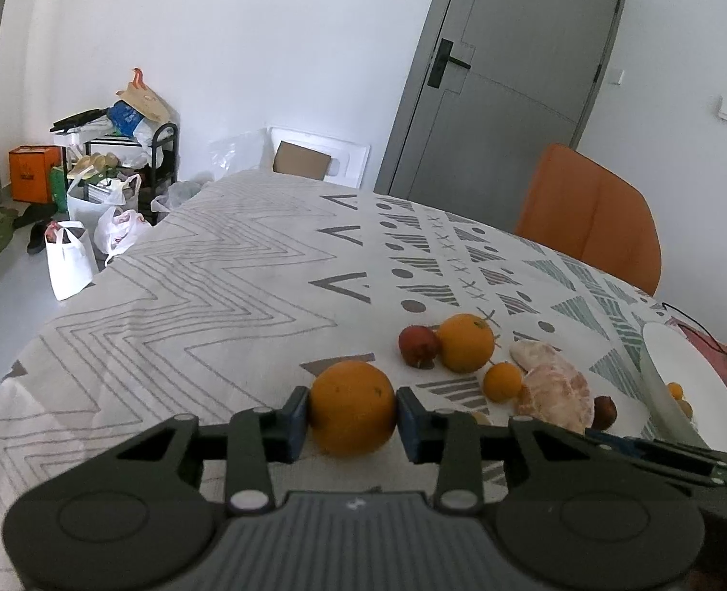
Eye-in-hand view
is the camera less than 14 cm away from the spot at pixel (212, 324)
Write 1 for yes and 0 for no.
0
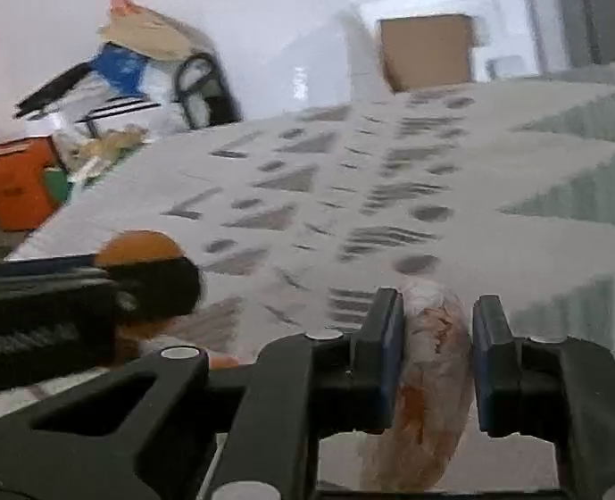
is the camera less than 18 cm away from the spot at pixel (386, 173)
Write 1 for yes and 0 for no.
0
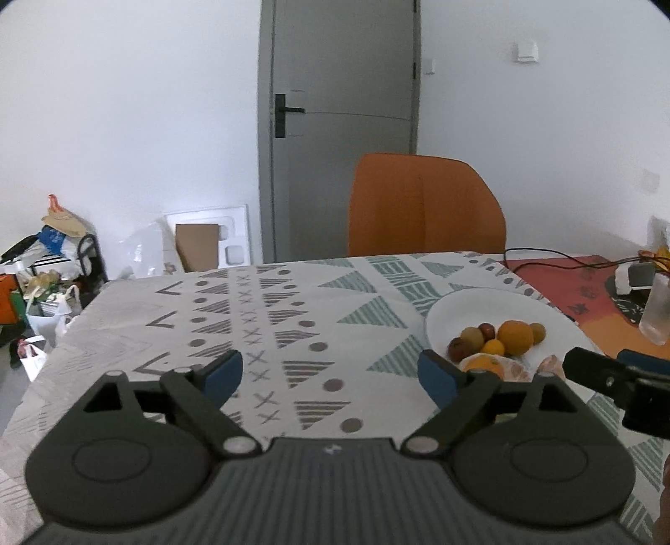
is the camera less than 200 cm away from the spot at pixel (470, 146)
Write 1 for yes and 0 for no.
1
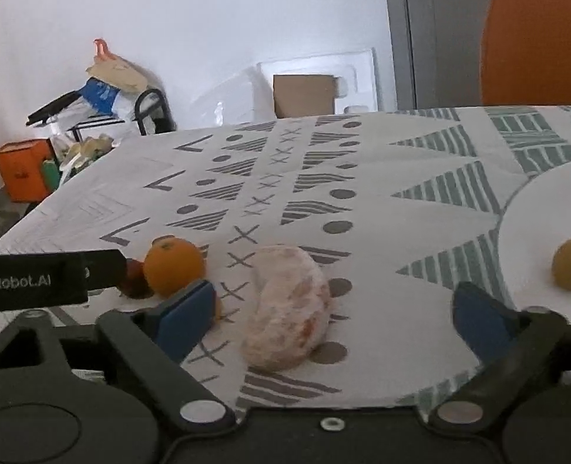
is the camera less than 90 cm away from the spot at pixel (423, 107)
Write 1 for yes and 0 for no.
0
